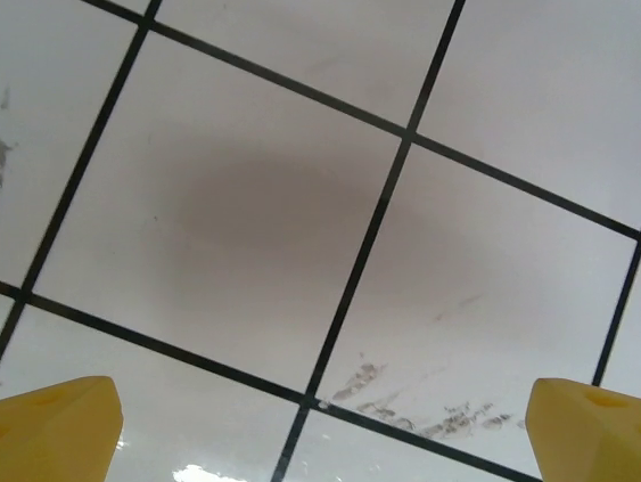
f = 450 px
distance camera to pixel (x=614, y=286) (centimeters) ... 17
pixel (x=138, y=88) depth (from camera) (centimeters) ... 15
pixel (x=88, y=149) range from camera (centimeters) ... 15
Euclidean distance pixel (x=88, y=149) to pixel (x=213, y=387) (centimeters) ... 9
